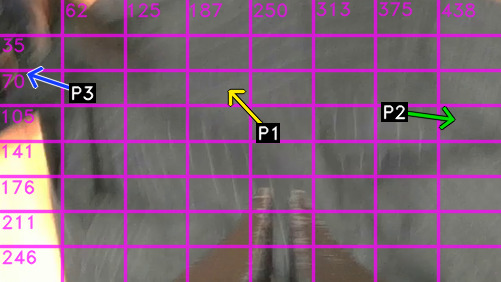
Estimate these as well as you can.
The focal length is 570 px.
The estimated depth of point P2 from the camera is 0.308 m.
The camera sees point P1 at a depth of 0.377 m.
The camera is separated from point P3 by 0.286 m.
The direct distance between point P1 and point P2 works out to 0.145 m.
